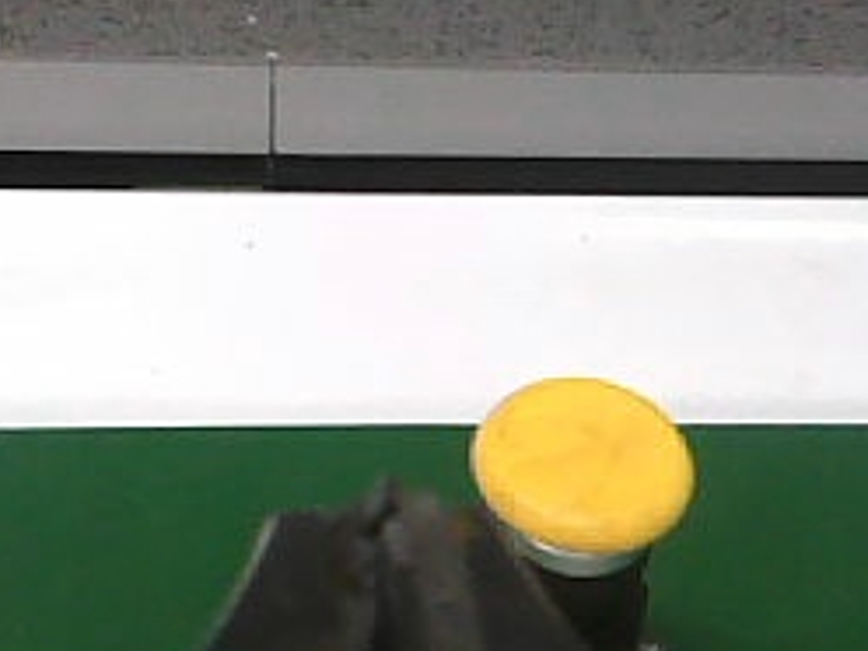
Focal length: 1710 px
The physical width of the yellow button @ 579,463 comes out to 3.7cm.
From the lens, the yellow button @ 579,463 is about 29.4cm away.
